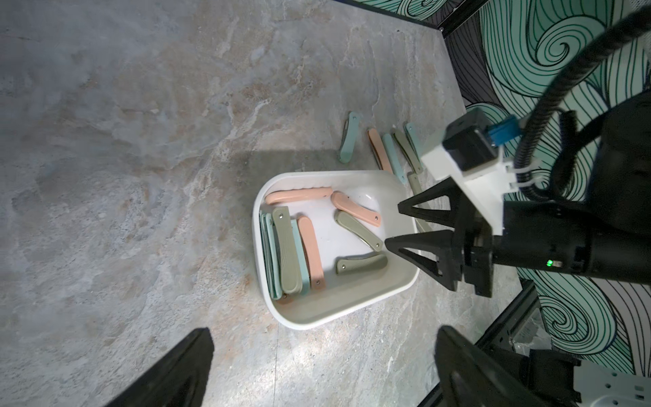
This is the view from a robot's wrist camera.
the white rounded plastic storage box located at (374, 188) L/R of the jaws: Right
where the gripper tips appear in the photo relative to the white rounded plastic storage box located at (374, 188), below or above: Below
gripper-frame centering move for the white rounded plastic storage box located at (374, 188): Right by 9.2 centimetres, down by 6.3 centimetres
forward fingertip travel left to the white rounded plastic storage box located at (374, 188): 30.5 centimetres
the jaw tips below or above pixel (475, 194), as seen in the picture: Below
